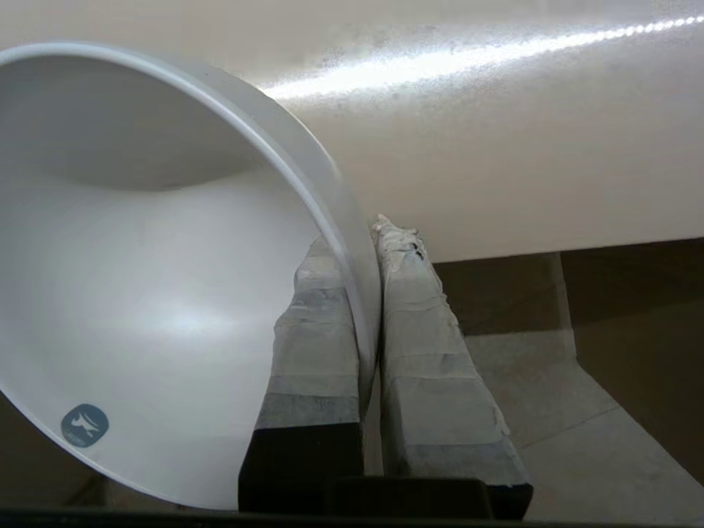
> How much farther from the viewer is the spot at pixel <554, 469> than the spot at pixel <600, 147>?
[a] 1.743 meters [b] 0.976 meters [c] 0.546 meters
b
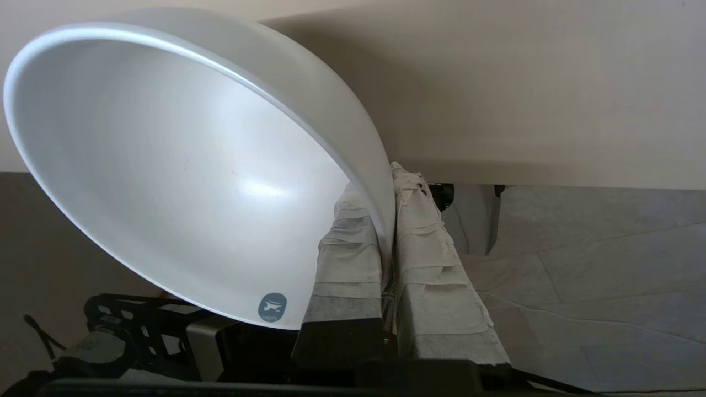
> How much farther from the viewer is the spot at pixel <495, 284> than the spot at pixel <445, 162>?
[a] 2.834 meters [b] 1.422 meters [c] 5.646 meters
b
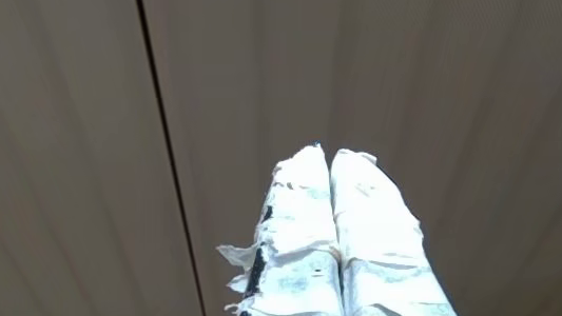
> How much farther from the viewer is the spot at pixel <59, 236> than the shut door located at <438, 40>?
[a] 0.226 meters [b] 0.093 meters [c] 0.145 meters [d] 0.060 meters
c
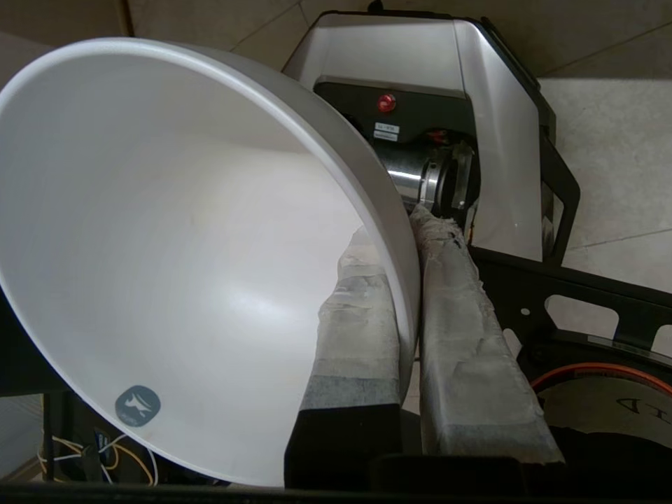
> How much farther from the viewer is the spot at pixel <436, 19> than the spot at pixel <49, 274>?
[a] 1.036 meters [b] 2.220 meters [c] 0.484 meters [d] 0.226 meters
c
